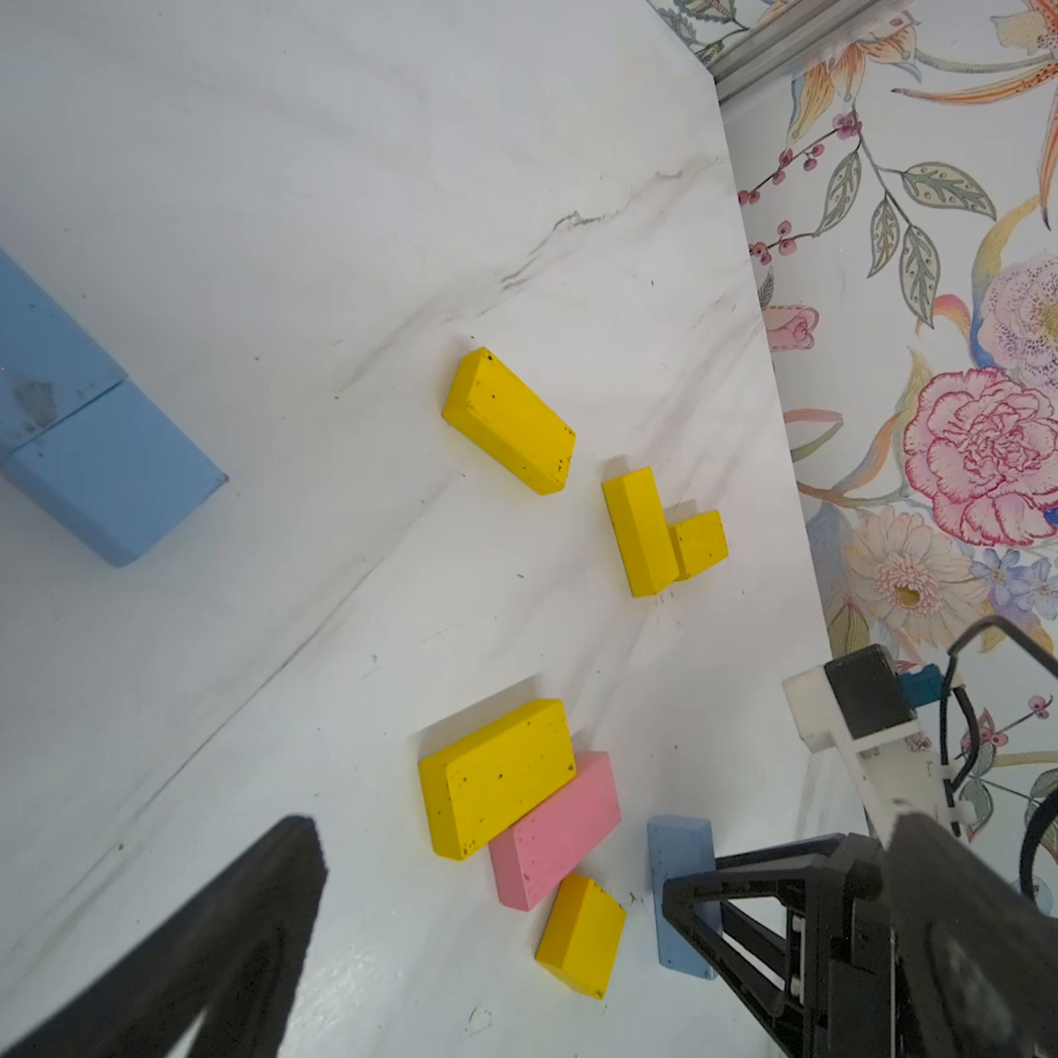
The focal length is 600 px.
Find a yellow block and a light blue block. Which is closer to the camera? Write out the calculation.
Yellow block: pixel (488, 777), depth ≈ 20.4 cm
Light blue block: pixel (118, 475), depth ≈ 13.6 cm
Compare the depths: 13.6 < 20.4
Closer to the camera: light blue block
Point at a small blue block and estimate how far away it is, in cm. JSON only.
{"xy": [682, 843], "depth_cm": 28.3}
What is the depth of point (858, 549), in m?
0.616
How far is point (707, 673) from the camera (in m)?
0.368
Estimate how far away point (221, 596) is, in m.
0.162
